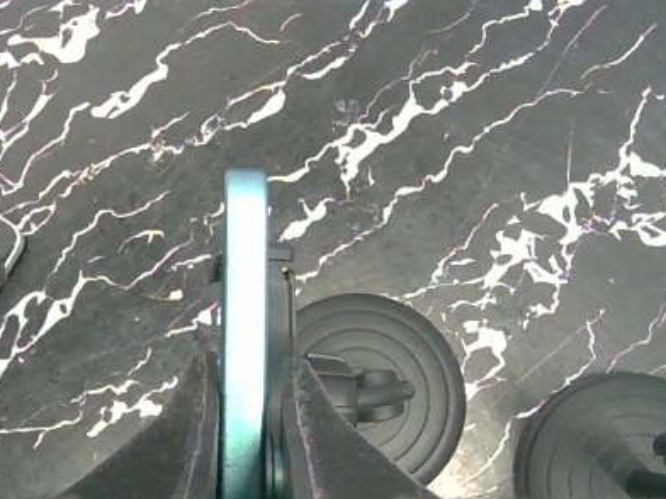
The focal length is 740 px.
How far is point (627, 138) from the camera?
429 millimetres

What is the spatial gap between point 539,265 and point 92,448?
26.6cm

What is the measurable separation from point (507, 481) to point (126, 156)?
0.917 feet

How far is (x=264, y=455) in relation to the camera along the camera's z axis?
0.114 metres

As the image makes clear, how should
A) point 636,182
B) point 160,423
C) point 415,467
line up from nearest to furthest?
1. point 160,423
2. point 415,467
3. point 636,182

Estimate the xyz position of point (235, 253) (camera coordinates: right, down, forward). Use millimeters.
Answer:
(-16, 1, 121)

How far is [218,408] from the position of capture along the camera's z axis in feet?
0.372

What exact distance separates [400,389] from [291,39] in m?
0.215

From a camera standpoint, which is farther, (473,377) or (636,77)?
(636,77)

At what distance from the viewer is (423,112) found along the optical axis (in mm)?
433

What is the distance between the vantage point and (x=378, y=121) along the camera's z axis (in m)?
0.432

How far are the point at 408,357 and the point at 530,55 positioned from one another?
189 mm

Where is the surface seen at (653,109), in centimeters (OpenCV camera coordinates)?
(17.9, -7.8, 43.3)

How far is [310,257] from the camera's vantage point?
41.5 cm

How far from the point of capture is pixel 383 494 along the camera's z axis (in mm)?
80

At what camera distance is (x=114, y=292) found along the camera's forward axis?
41.1 cm

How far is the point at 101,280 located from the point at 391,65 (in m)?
0.211

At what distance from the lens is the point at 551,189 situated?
42.3 cm

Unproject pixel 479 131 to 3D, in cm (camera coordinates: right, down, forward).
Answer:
(8.2, -6.7, 43.1)

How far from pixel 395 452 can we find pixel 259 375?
0.961 ft

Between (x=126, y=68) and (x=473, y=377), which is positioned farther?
(x=126, y=68)

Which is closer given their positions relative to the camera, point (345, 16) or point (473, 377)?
point (473, 377)

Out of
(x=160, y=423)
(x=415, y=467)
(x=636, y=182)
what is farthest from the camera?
(x=636, y=182)
